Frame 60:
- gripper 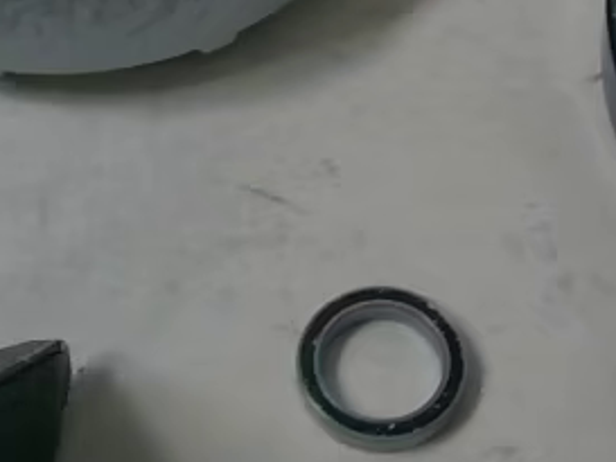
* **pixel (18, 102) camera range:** 5.1 in.
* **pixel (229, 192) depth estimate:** 4.7 in.
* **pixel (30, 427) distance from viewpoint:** 3.3 in.
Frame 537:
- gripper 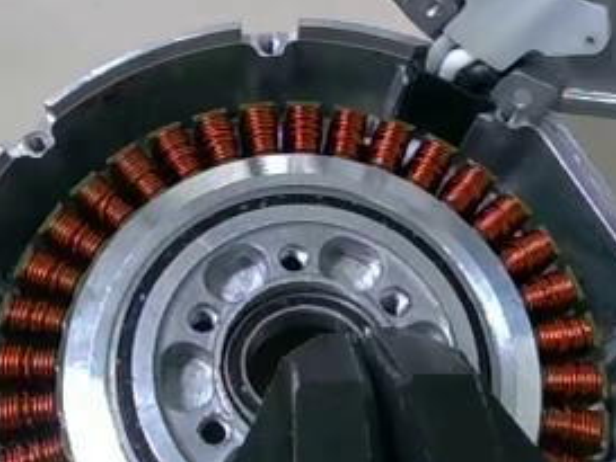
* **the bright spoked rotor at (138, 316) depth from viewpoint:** 4.3 in.
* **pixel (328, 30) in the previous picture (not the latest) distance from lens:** 5.3 in.
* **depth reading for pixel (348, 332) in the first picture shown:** 4.3 in.
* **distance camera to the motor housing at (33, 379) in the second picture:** 4.2 in.
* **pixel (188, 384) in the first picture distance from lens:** 4.2 in.
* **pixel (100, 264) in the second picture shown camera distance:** 4.4 in.
